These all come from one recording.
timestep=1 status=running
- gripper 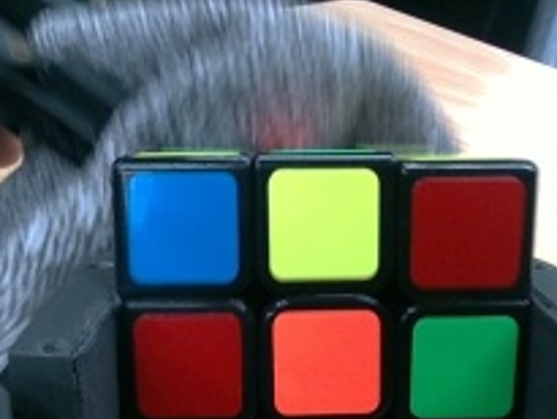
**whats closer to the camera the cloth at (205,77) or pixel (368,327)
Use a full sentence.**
Of the cloth at (205,77) and pixel (368,327), the camera is closer to pixel (368,327).

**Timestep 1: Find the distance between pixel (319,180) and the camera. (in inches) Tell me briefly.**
Pixel (319,180) lies at roughly 3.2 inches from the camera.

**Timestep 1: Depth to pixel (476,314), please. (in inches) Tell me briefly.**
Pixel (476,314) is at a depth of 3.3 inches.

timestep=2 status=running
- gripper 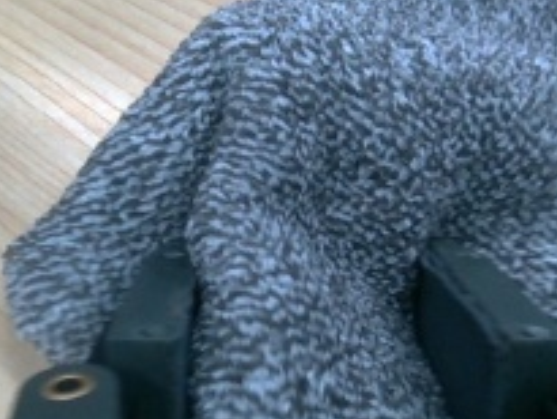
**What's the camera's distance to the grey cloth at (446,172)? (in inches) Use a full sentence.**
From the look of it, the grey cloth at (446,172) is 3.7 inches from the camera.

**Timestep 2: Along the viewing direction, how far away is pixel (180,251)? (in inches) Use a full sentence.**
The estimated depth of pixel (180,251) from the camera is 3.6 inches.

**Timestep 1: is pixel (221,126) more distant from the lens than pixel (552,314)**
yes

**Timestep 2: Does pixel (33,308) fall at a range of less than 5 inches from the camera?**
yes

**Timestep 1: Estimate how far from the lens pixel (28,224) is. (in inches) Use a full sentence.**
The estimated depth of pixel (28,224) from the camera is 5.4 inches.

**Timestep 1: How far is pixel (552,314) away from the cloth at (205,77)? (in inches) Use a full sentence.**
The cloth at (205,77) lies at a distance from pixel (552,314) of about 3.4 inches.

